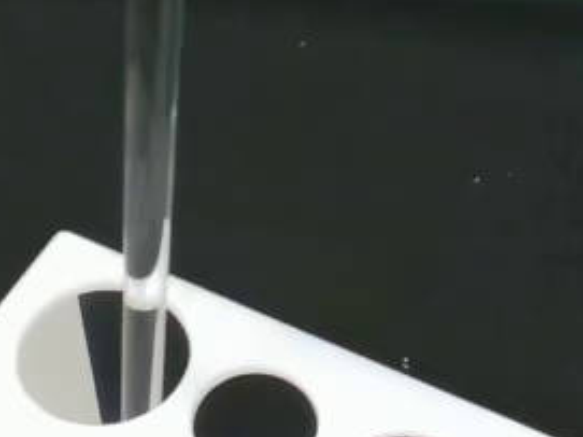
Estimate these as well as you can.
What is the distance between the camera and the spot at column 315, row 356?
About 232 mm from the camera.
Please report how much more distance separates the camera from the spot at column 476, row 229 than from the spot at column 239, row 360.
Close to 135 mm.
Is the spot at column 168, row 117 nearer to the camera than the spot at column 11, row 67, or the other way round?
The spot at column 168, row 117 is closer to the camera.
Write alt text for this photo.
A clear, glassy rod or tube stands in a round hole of a white holder against a dark background.
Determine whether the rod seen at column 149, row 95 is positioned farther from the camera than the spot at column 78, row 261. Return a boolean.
False
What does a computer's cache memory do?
It keeps recently or often used data close to the processor so it can be fetched faster.
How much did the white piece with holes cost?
The photo doesn't show what it cost, so I can't tell.
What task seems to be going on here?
It looks like a clear rod or tube is being put into or taken out of a hole in a white rack.
